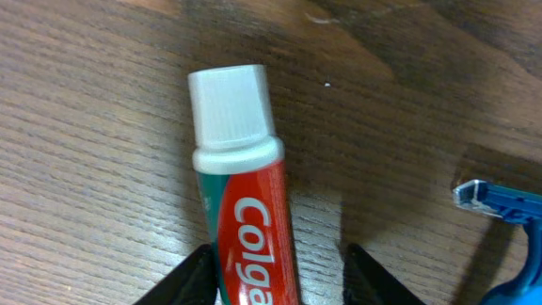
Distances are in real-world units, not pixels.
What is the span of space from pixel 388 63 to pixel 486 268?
0.076m

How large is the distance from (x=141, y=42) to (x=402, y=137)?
0.077 meters

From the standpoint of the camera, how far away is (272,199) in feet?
0.251

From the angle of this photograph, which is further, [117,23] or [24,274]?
[24,274]

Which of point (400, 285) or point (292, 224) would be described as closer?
point (400, 285)

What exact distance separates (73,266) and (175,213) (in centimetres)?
4.4

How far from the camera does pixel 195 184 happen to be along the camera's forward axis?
9.4 centimetres

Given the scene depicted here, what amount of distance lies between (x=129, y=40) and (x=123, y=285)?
8.2cm

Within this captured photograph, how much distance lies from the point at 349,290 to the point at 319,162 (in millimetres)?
37

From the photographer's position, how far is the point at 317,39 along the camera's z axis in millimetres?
81

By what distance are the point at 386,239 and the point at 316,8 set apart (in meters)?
0.072

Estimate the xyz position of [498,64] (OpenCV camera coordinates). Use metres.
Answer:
(0.061, -0.024, 0.081)

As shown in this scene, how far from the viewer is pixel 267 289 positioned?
0.081m

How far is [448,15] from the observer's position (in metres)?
0.078

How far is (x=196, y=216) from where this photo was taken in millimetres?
97

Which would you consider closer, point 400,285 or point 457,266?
point 400,285

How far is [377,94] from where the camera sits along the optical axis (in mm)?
84

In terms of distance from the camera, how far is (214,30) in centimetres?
8.1

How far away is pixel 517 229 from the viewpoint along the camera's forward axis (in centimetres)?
9.5

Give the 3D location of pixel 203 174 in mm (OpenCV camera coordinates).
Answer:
(-17, 6, 76)

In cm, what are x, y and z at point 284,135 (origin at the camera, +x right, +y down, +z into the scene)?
(0.4, -0.5, 8.9)
